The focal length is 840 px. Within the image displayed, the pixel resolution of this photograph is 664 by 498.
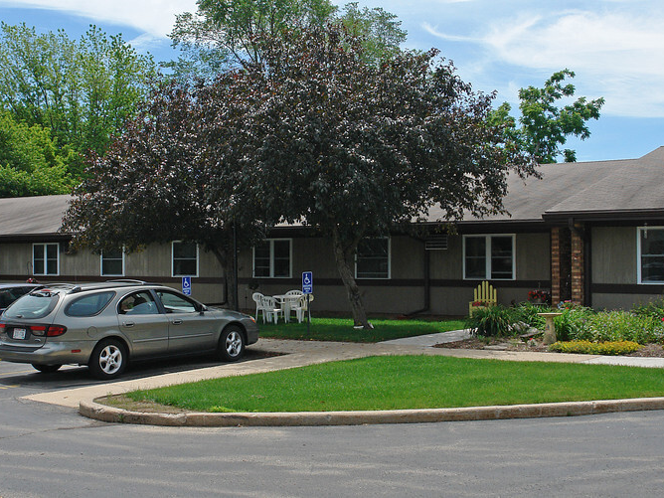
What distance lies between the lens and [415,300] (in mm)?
23288

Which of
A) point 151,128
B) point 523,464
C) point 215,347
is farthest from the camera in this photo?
point 151,128

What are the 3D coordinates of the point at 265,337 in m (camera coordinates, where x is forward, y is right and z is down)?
(18.36, -1.44, 1.93)

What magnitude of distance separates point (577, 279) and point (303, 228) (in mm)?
8707

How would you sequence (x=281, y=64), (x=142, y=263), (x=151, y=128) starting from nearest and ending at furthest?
1. (x=281, y=64)
2. (x=151, y=128)
3. (x=142, y=263)

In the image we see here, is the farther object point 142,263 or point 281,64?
point 142,263

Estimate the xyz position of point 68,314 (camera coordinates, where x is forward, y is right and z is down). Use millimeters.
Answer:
(12347, -3846, 957)

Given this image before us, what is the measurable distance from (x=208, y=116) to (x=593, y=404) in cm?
1265

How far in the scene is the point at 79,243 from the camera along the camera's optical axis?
23849 millimetres

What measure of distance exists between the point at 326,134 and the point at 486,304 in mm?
5390

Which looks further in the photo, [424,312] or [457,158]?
[424,312]

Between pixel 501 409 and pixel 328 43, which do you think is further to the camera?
pixel 328 43

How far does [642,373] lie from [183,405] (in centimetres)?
620

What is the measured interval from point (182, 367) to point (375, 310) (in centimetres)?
1084

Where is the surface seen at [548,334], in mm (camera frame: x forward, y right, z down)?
(15363, 3988, 1576)

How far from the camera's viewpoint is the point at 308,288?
54.1 feet

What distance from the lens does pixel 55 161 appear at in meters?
55.6

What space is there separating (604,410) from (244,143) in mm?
9915

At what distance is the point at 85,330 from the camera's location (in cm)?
1232

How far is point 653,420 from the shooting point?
8605 mm

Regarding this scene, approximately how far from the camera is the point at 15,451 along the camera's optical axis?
7.80 metres

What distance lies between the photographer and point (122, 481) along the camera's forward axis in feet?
21.4

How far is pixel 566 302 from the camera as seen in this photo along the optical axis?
1777 centimetres
